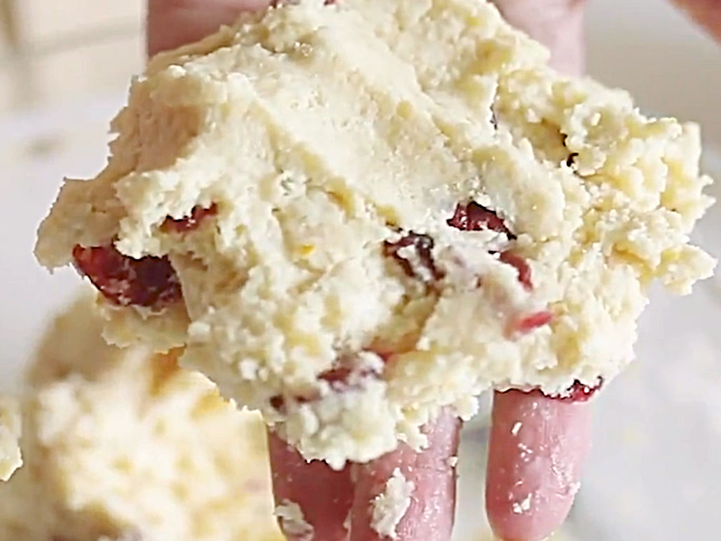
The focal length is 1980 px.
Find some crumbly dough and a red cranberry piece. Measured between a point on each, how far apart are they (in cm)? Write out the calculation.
Crumbly dough: pixel (379, 213), depth ≈ 31.9 cm
Red cranberry piece: pixel (336, 379), depth ≈ 30.7 cm
Gap across the image ≈ 2.7 cm
Depth gap = 31.9 - 30.7 = 1.2 cm
Straight-line distance = √(gap across the image² + depth gap²) = √(2.7² + 1.2²) = 3.0 cm
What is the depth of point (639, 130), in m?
0.33
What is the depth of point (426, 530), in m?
0.34
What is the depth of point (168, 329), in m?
0.33
